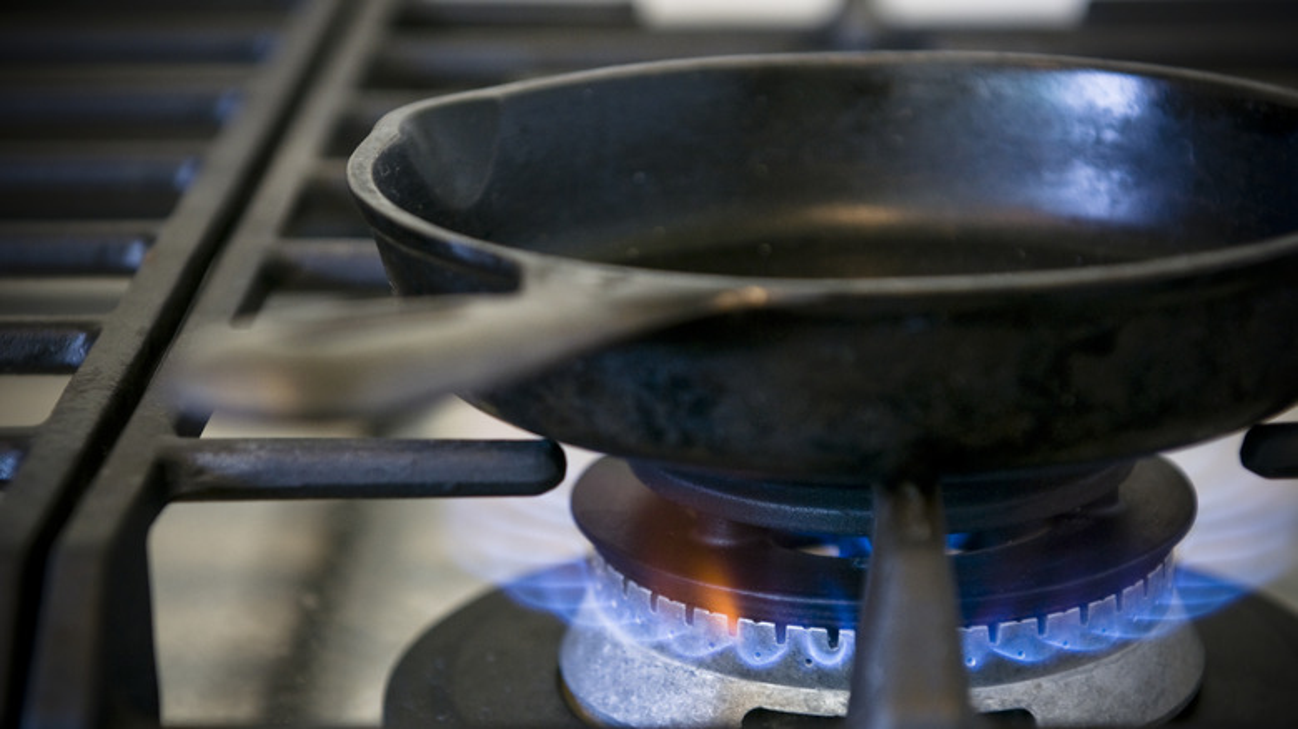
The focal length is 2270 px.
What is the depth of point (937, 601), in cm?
36.4
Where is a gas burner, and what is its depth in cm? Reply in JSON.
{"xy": [806, 590], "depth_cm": 42.2}
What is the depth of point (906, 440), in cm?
35.7
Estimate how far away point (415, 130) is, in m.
0.442
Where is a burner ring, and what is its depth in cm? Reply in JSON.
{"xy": [832, 585], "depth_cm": 42.3}
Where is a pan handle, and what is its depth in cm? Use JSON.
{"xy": [431, 343], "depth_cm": 31.7}
